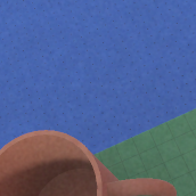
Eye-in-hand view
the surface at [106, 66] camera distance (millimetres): 1304
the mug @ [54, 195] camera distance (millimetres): 362
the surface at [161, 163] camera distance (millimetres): 353
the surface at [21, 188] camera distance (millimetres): 341
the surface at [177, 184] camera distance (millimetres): 343
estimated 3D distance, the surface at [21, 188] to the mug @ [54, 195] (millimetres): 32
